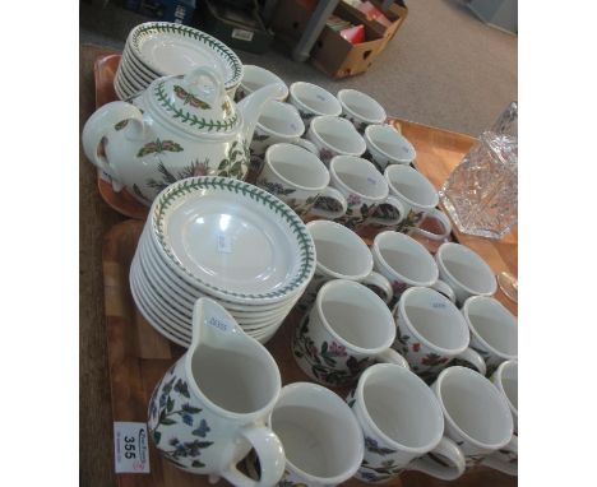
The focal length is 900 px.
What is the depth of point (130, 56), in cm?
77.6
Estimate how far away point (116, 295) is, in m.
0.670
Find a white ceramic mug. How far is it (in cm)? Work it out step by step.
Location: (402, 426)
Edges: (366, 370), (444, 479)
Size in pixels = sqrt((444 - 366)^2 + (479 - 370)^2) = 134 px
Actual size ≈ 10.0 cm
Distance = focal length * actual size / size in pixels = 900 * 10.0 / 134 = 67.2 cm
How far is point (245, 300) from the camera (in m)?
0.615
